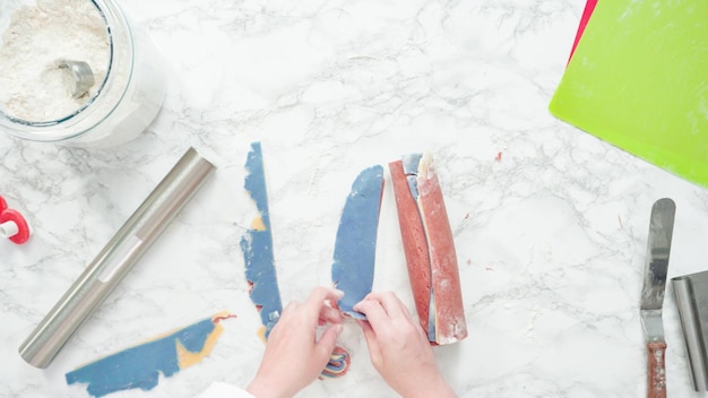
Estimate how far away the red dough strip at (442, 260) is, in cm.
78.4
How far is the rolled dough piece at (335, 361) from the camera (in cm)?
84.1
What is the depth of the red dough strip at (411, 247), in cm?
79.7
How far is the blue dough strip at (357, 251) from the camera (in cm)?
84.2
